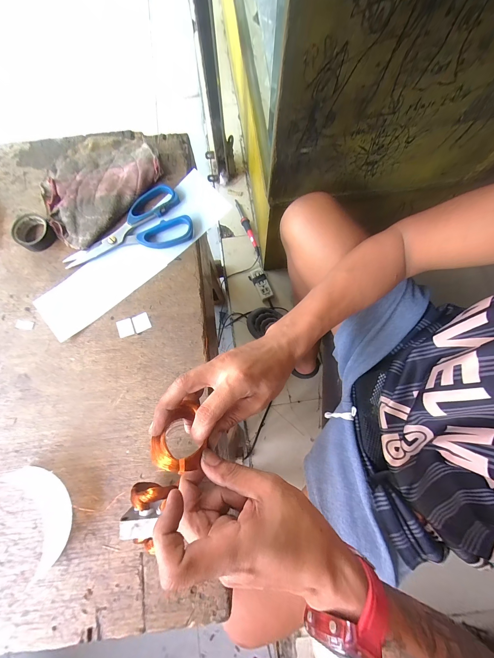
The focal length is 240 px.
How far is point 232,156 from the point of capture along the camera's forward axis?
34.52 inches

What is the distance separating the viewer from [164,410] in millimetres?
218

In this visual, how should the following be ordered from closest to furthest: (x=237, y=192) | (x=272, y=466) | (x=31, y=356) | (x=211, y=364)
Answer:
(x=211, y=364)
(x=31, y=356)
(x=272, y=466)
(x=237, y=192)

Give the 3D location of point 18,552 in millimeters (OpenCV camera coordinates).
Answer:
(-250, 245, 260)

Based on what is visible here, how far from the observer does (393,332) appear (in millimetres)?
397

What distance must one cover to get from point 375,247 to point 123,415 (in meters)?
0.38

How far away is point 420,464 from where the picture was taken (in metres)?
0.31

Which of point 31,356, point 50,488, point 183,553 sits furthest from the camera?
point 31,356

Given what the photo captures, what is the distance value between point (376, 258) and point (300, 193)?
27.1cm

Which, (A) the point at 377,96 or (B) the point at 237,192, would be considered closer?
(A) the point at 377,96

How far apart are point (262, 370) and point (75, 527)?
276 millimetres

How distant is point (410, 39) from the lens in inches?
10.63

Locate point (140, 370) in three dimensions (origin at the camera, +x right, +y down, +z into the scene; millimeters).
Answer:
(-134, 52, 301)

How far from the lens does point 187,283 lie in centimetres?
32.4

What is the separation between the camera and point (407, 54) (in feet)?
0.93

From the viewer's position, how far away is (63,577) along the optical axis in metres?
0.26

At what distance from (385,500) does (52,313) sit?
1.770 ft

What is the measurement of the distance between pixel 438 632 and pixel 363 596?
94 millimetres

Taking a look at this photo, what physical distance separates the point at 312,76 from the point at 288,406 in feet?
2.39

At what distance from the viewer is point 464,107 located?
361 mm

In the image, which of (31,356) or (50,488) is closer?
(50,488)

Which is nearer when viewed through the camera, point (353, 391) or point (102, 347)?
point (102, 347)

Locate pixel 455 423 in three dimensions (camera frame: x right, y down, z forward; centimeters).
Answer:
(22.7, 10.3, 26.1)
